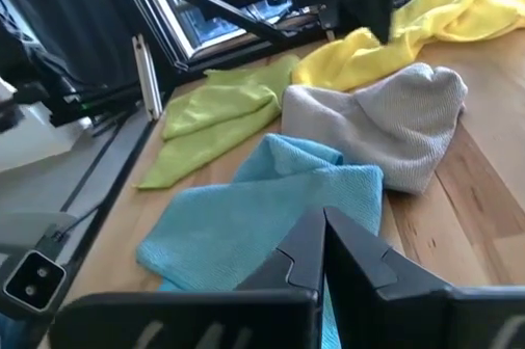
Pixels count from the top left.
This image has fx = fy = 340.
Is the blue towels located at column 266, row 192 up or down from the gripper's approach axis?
down
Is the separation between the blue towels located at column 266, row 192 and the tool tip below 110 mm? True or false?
false
